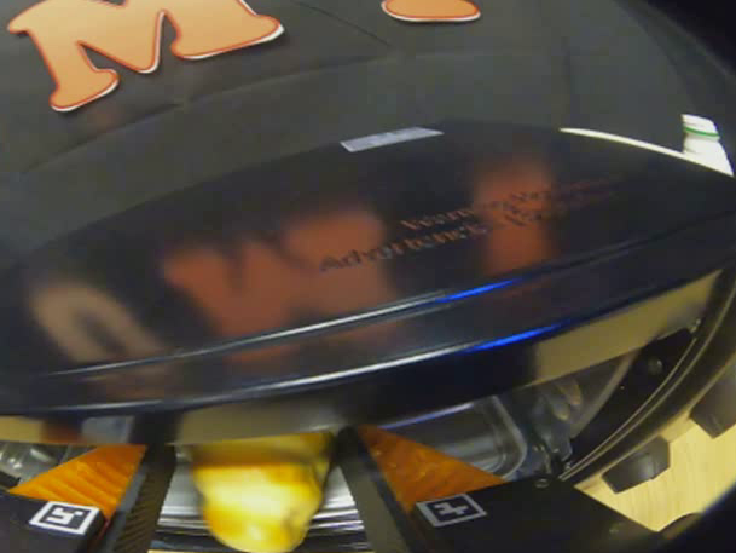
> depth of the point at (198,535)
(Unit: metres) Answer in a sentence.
From where the picture was taken, the point at (198,535) is about 0.154 m away.
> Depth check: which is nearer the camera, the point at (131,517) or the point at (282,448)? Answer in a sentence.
Of the point at (131,517) and the point at (282,448), the shallower in depth is the point at (131,517).
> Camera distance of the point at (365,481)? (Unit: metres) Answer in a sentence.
The range from the camera to the point at (365,481) is 0.106 m.
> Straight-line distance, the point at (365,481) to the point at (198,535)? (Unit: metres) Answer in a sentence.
In the real scene, the point at (365,481) and the point at (198,535) are separated by 0.135 m, point to point.
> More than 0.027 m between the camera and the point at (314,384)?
yes
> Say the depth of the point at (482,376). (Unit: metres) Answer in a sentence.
The distance from the camera to the point at (482,376) is 0.071 m.
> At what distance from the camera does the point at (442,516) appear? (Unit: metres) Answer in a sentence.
Measured from the camera, the point at (442,516) is 0.074 m away.
